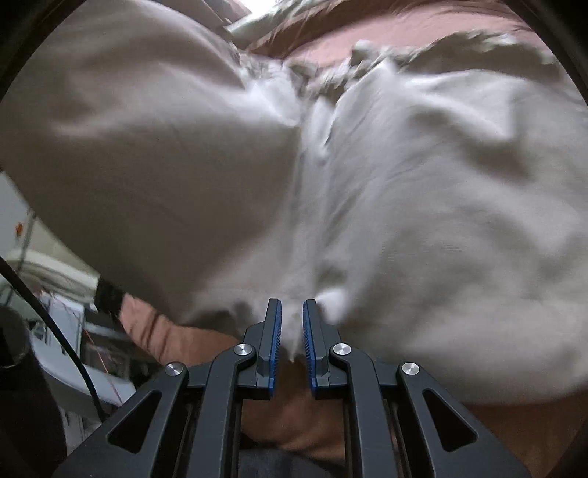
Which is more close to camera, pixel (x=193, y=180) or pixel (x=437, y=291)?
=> pixel (x=437, y=291)
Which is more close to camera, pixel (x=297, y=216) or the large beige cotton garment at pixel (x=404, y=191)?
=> the large beige cotton garment at pixel (x=404, y=191)
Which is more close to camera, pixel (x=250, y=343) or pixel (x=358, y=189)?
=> pixel (x=250, y=343)
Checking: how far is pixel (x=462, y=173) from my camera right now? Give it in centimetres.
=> 8.0 cm
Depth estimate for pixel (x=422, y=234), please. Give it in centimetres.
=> 8.8 cm
